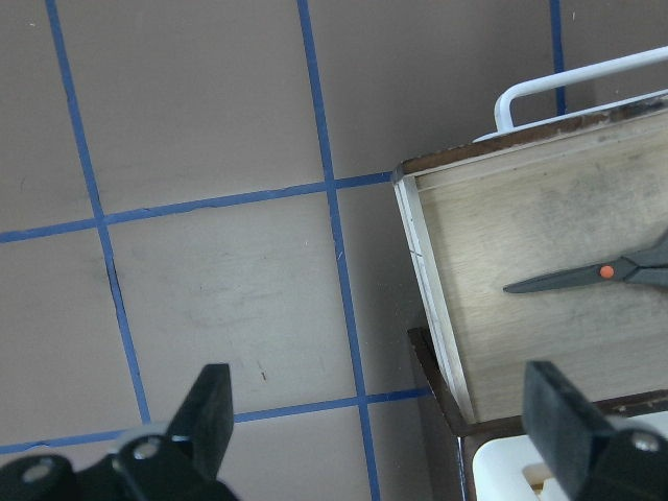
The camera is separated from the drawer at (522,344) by 39.4 cm.
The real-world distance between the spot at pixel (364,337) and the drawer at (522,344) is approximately 17.9 cm.
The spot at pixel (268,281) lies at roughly 51.4 cm from the camera.
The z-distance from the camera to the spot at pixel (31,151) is 49.0 cm.
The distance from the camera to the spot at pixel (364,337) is 52.5 cm.
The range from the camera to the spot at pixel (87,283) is 51.3 cm.
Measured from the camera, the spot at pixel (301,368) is 53.0 cm away.
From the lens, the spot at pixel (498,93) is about 48.5 cm away.
